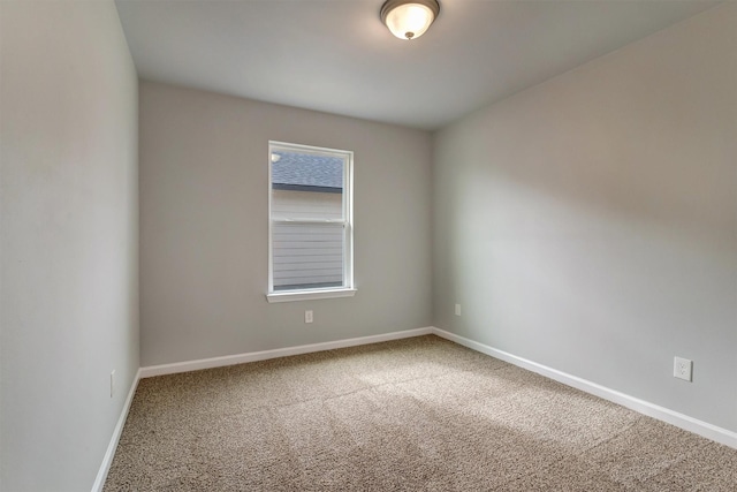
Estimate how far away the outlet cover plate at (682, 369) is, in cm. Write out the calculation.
Edges: (682, 357), (682, 380)
True size ≈ 13.4 cm
Size in the image = 380 - 357 = 23 px
Focal length ≈ 350 px
Depth = focal length × true size / size in the image = 350 × 13.4 / 23 = 203.9 cm
